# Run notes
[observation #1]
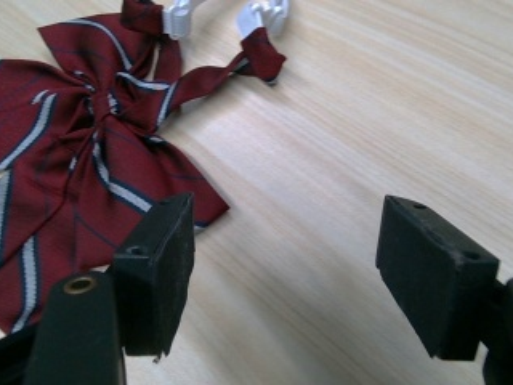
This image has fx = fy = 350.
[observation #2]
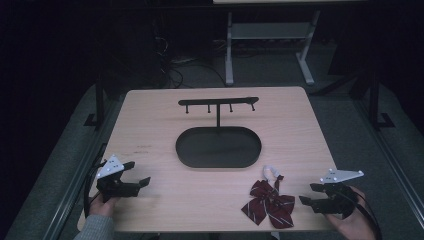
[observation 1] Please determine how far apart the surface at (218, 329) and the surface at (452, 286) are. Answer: 8.2 cm.
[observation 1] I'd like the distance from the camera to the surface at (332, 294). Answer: 12.5 cm.
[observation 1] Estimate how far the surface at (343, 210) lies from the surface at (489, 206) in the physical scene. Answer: 5.5 cm.
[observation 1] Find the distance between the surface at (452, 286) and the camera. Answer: 6.7 cm.
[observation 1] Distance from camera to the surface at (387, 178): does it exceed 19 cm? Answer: No.
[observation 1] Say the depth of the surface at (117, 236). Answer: 13.5 cm.
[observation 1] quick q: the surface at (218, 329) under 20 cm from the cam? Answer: Yes.
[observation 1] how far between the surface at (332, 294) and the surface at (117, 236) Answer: 8.4 cm.
